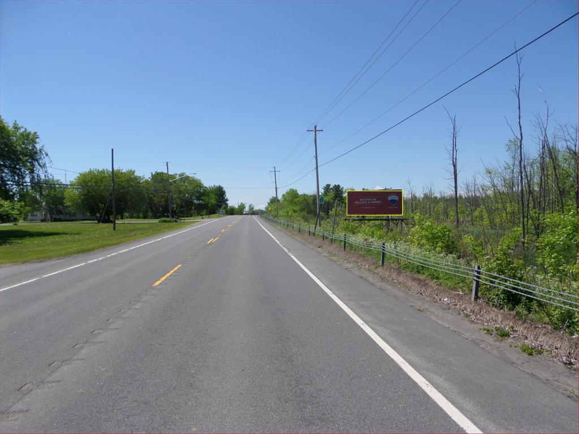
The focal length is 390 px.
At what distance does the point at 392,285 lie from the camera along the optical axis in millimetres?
10875

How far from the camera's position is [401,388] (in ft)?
13.9

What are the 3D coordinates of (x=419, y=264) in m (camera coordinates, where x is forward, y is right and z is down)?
(11.46, 3.83, 1.41)

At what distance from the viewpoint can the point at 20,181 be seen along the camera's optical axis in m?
43.2

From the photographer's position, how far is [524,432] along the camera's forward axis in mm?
3363

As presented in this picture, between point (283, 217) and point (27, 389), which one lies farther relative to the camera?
point (283, 217)

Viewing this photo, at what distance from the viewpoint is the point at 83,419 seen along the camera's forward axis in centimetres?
362

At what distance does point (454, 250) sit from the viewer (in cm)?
1844

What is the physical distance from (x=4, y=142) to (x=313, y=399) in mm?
49679

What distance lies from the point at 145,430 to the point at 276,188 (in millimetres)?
74358

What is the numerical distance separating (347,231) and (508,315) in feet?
70.9

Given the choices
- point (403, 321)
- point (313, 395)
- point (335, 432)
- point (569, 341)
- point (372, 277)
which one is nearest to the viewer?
point (335, 432)

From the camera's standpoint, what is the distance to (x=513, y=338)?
19.8 ft

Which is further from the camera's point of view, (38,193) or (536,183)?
(38,193)

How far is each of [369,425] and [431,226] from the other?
15314 mm

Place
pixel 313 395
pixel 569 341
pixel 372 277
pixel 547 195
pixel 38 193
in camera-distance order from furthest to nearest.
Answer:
pixel 38 193 > pixel 547 195 > pixel 372 277 > pixel 569 341 > pixel 313 395

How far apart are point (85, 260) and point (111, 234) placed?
23.4 meters

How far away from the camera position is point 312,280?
11609mm

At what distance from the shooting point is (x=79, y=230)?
2035 inches

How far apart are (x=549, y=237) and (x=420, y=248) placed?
14.9 feet

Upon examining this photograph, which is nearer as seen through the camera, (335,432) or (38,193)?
(335,432)

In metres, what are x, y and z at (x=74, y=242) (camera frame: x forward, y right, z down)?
(30.12, -16.64, 1.95)

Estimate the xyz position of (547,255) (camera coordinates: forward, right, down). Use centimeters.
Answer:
(1241, 825, 122)
